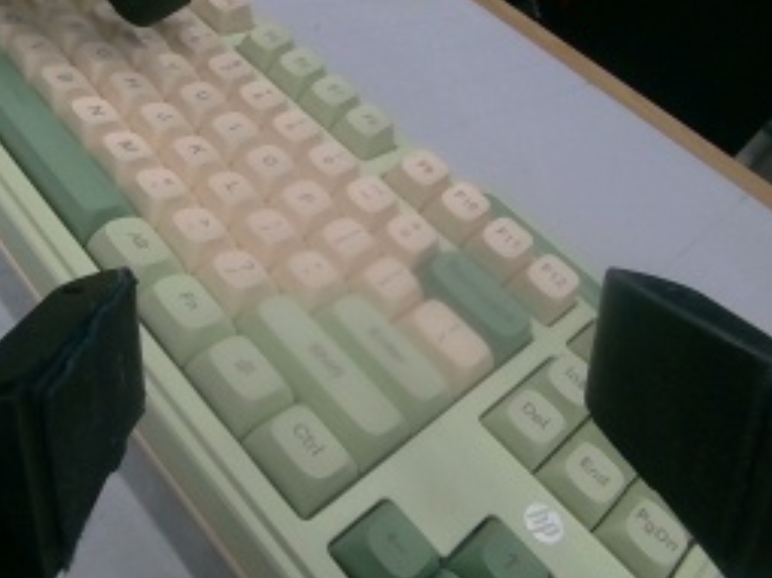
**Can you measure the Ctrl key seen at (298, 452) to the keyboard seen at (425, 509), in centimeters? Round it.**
3 cm.

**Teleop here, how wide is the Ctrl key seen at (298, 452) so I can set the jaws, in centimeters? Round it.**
2 cm.

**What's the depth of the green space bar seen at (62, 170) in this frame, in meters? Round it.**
0.19 m.

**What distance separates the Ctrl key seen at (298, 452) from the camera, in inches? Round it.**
6 in.

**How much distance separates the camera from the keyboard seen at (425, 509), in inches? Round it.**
6 in.

